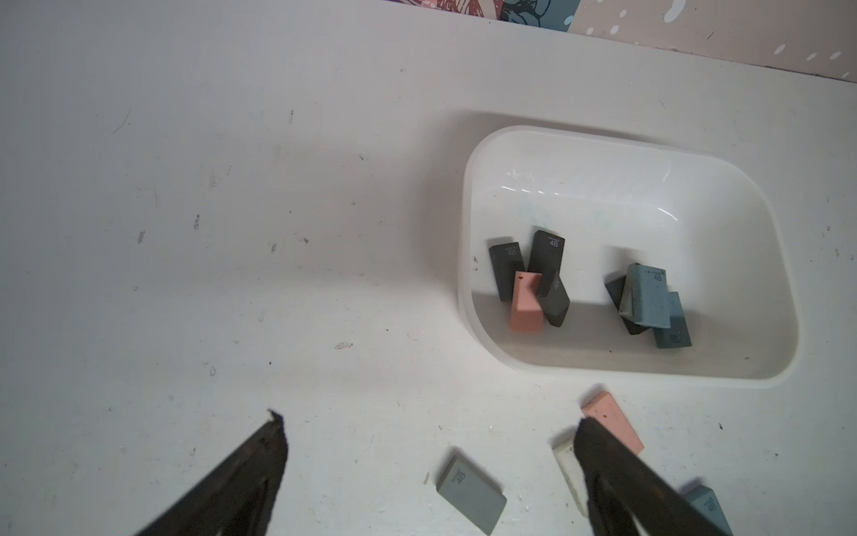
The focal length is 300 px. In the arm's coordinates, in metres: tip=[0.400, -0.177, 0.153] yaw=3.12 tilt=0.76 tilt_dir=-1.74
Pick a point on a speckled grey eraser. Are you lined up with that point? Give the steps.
Speckled grey eraser: at (474, 497)
Where the gripper would land, going straight down: (400, 387)
Error right in the image ≈ 0.051 m
Error up in the image ≈ -0.067 m
Image right, in the arm's axes = (cos(yaw), sin(yaw)) = (cos(3.12), sin(3.12)) = (-1.000, 0.022)
Image up, in the arm's axes = (-sin(yaw), cos(yaw)) = (-0.022, -1.000)
Move = error right × image right + error up × image up = 0.051 × (-1.000, 0.022) + (-0.067) × (-0.022, -1.000) = (-0.050, 0.068) m
New position = tip + move = (0.400, -0.177) + (-0.050, 0.068) = (0.350, -0.109) m
Length of the move = √((-0.050)² + 0.068²) = 0.084 m
Lined up (within 0.02 m)? 0.084 ≥ 0.02, so no
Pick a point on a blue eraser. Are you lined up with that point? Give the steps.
Blue eraser: at (674, 337)
Where the gripper would land, going straight down: (400, 387)
Error right in the image ≈ 0.228 m
Error up in the image ≈ 0.034 m
Image right, in the arm's axes = (cos(yaw), sin(yaw)) = (cos(3.12), sin(3.12)) = (-1.000, 0.022)
Image up, in the arm's axes = (-sin(yaw), cos(yaw)) = (-0.022, -1.000)
Move = error right × image right + error up × image up = 0.228 × (-1.000, 0.022) + 0.034 × (-0.022, -1.000) = (-0.229, -0.029) m
New position = tip + move = (0.400, -0.177) + (-0.229, -0.029) = (0.171, -0.206) m
Length of the move = √((-0.229)² + (-0.029)²) = 0.231 m
Lined up (within 0.02 m)? 0.231 ≥ 0.02, so no
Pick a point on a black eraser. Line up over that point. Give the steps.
Black eraser: at (507, 261)
Where the gripper would land, going straight down: (400, 387)
Error right in the image ≈ 0.085 m
Error up in the image ≈ 0.092 m
Image right, in the arm's axes = (cos(yaw), sin(yaw)) = (cos(3.12), sin(3.12)) = (-1.000, 0.022)
Image up, in the arm's axes = (-sin(yaw), cos(yaw)) = (-0.022, -1.000)
Move = error right × image right + error up × image up = 0.085 × (-1.000, 0.022) + 0.092 × (-0.022, -1.000) = (-0.087, -0.090) m
New position = tip + move = (0.400, -0.177) + (-0.087, -0.090) = (0.313, -0.267) m
Length of the move = √((-0.087)² + (-0.090)²) = 0.125 m
Lined up already (within 0.02 m)? 0.125 ≥ 0.02, so no
